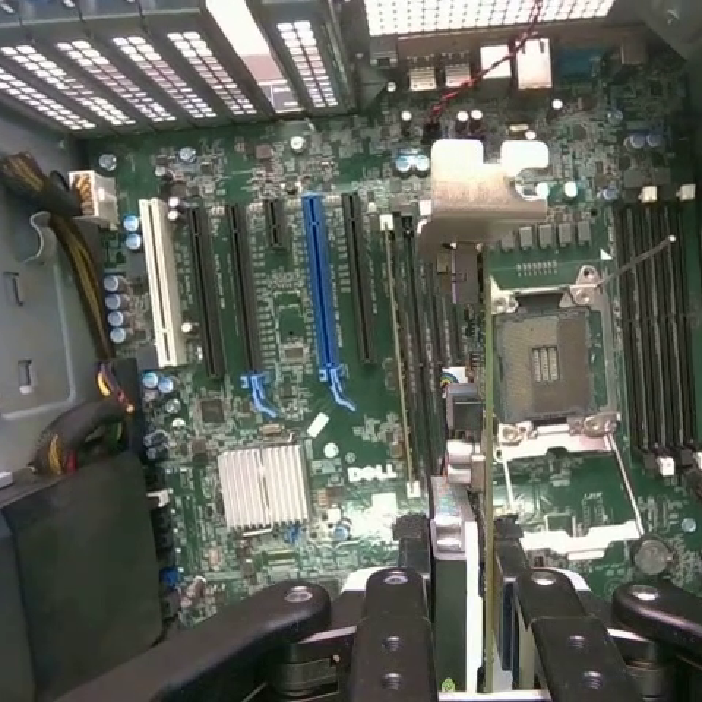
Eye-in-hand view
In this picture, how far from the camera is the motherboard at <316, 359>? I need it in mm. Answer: 311 mm from the camera.
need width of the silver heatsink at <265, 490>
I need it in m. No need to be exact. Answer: It's about 0.04 m across.
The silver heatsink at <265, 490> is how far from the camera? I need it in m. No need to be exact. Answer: Roughly 0.31 m.
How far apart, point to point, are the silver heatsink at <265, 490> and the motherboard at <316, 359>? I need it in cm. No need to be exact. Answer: That's roughly 8 cm.
